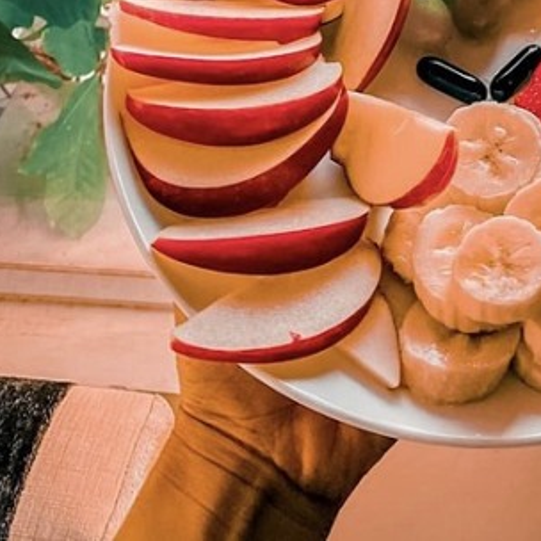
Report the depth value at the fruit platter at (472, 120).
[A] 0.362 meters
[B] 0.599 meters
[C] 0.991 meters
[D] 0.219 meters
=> [B] 0.599 meters
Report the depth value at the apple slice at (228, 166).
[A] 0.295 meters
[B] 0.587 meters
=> [B] 0.587 meters
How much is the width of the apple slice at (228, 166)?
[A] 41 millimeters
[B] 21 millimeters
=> [B] 21 millimeters
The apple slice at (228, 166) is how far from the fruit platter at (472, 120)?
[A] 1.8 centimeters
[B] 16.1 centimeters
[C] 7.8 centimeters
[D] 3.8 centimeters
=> [C] 7.8 centimeters
